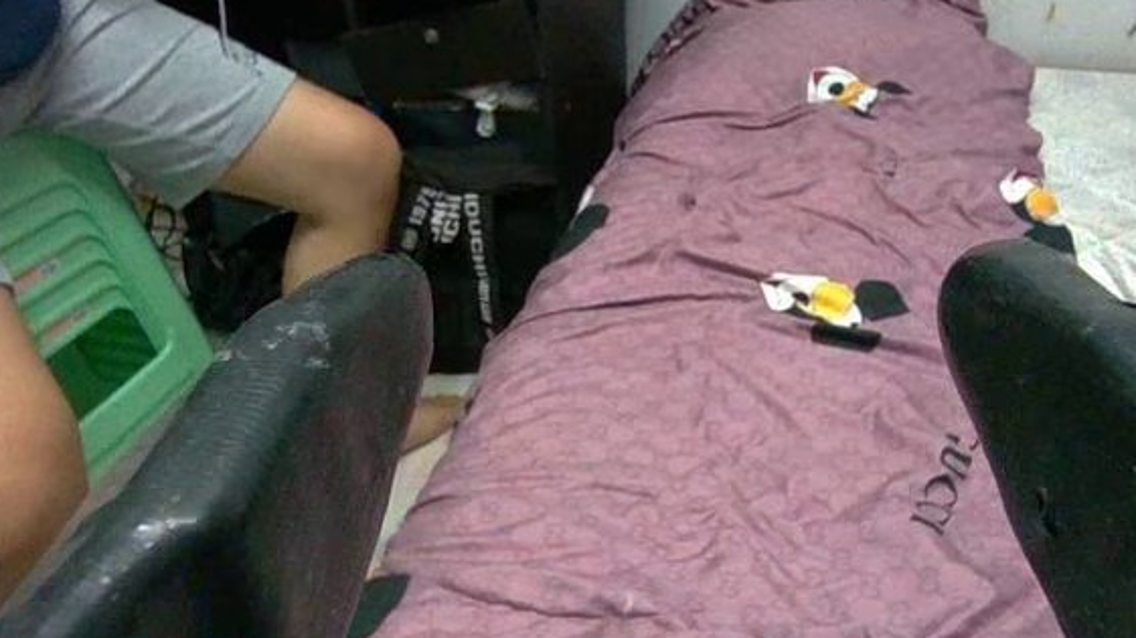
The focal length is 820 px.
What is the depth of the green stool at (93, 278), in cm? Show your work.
Physical size ≈ 30.9 cm
Opposite edges: (32, 134), (153, 418)
Size in pixels = √((153 - 32)² + (418 - 134)²) = 309 px
Depth = focal length · physical size / size in pixels = 820 · 30.9 / 309 = 82.0 cm
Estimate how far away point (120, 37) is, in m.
0.77
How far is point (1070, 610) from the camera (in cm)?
7.5
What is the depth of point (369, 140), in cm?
91.1
